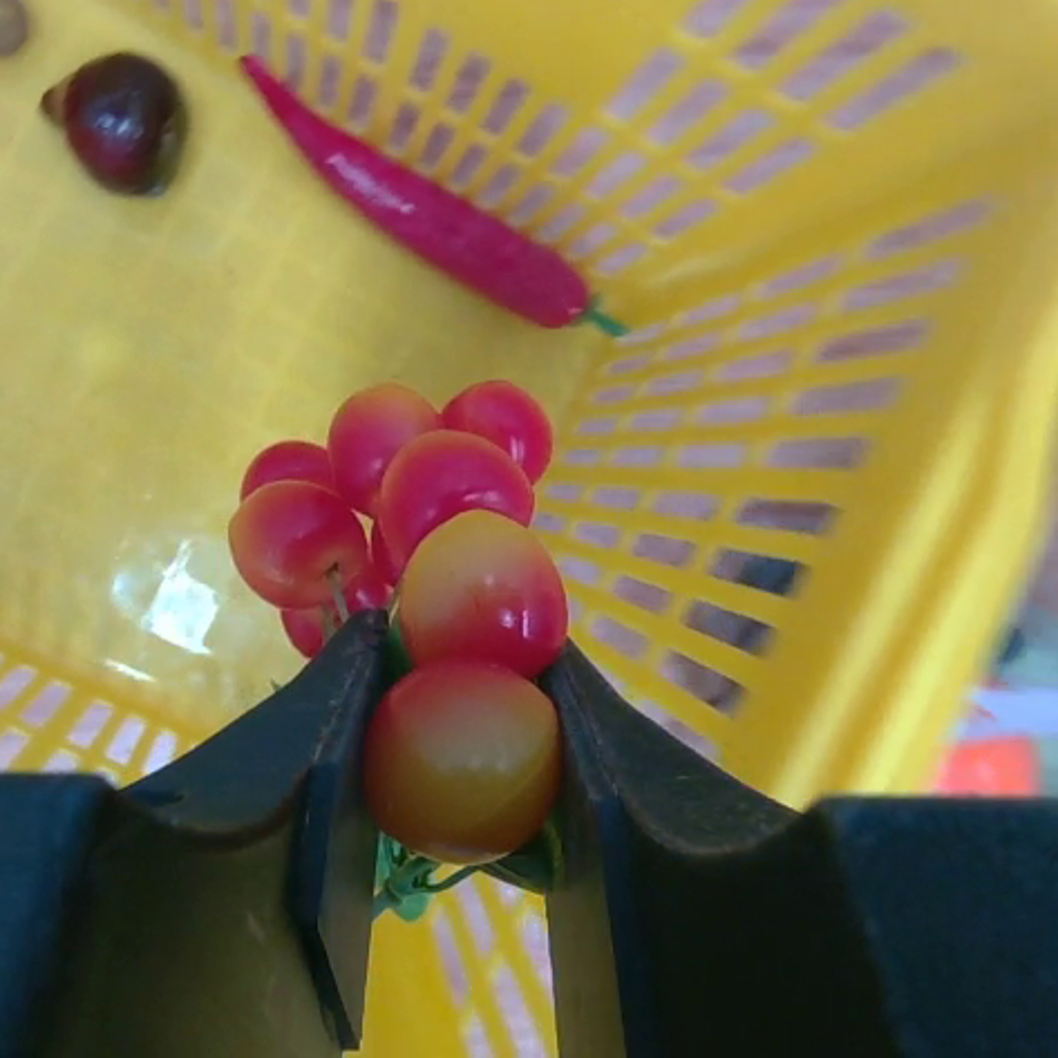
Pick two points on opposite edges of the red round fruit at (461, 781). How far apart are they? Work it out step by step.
Actual size ~ 2.4 cm
Edge pixels: (461, 663), (461, 864)
Size in the image = 864 - 663 = 201 px
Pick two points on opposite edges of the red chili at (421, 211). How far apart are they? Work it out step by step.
Actual size ~ 2.7 cm
Edge pixels: (401, 243), (438, 187)
Size in the image = sqrt((438 - 401)**2 + (243 - 187)**2) = 67 px
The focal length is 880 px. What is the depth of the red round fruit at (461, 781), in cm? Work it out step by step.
Depth = focal length * actual size / size in the image = 880 * 2.4 / 201 = 10.5 cm
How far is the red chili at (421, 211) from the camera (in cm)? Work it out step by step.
Depth = focal length * actual size / size in the image = 880 * 2.7 / 67 = 35.5 cm
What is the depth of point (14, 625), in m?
0.359
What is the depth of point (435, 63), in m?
0.291
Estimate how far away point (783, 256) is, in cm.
27.6
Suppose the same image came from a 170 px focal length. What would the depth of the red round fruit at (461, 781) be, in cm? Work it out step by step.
Depth = focal length * actual size / size in the image = 170 * 2.4 / 201 = 2.0 cm
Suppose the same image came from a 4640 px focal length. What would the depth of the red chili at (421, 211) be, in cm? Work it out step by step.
Depth = focal length * actual size / size in the image = 4640 * 2.7 / 67 = 187.0 cm
